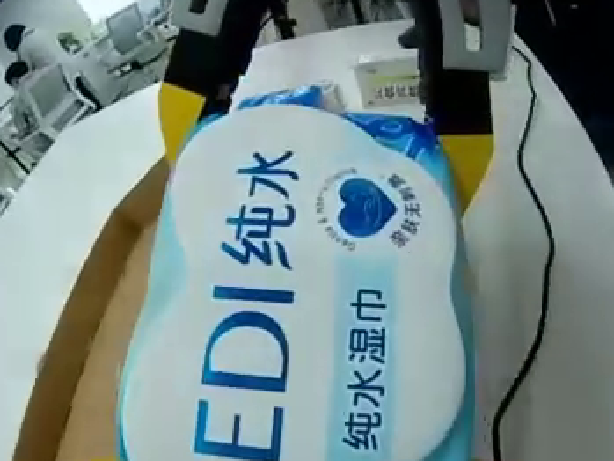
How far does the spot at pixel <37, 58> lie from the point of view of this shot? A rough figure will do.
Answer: 92 inches
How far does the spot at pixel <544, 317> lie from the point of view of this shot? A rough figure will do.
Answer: 9 inches
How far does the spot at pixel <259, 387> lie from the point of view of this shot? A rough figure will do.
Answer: 3 inches
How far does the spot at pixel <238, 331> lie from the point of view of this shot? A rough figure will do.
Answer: 3 inches
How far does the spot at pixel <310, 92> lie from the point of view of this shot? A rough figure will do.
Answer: 16 inches
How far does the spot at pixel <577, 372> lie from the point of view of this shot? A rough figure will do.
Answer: 7 inches
